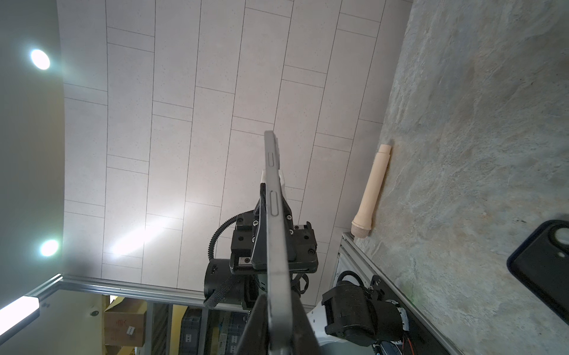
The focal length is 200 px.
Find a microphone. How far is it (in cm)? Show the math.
Position in the image: (370, 190)
Edges: (358, 237), (383, 144)
Apparent size = √((383 − 358)² + (237 − 144)²) = 96 px
True size ≈ 23.7 cm
Distance from the camera = focal length × true size ÷ apparent size = 200 × 23.7 ÷ 96 = 49.4 cm
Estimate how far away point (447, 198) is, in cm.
33.5
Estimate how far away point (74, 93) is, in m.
0.572
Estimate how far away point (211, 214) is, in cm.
65.1
